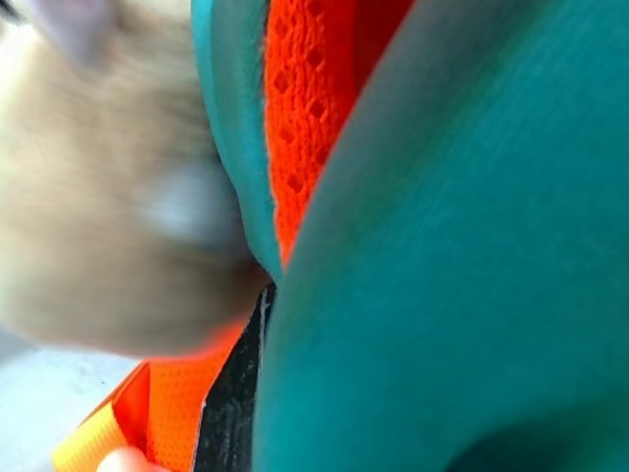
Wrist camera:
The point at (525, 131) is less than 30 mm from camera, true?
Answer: No
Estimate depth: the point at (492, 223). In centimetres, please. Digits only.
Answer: 4.9
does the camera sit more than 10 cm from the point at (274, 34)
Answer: No
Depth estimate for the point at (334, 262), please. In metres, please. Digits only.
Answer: 0.055
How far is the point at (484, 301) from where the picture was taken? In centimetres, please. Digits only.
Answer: 5.2
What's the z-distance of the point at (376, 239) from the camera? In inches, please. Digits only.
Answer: 2.0
